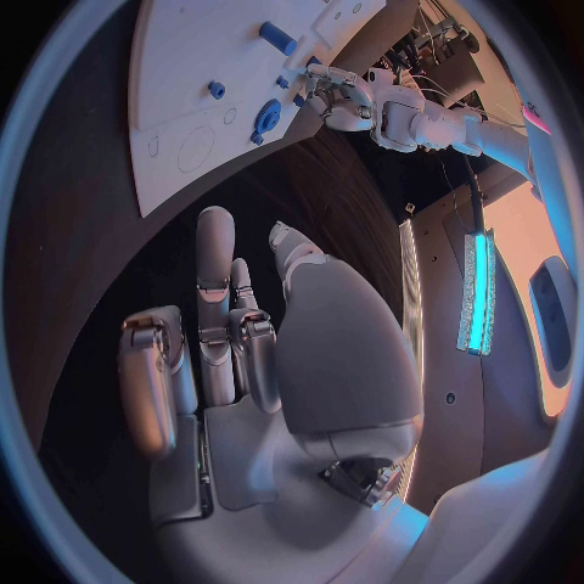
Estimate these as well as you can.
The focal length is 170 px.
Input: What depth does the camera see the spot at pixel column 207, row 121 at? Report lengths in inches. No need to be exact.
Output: 6 in.
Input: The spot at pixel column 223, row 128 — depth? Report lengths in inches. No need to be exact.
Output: 7 in.
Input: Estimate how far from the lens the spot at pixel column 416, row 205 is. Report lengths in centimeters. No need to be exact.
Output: 237 cm.
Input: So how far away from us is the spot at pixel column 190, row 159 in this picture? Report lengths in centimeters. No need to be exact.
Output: 18 cm.
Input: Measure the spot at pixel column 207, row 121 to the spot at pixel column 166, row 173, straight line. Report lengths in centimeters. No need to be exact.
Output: 8 cm.
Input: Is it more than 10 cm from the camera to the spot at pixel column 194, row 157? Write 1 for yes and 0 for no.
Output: 1
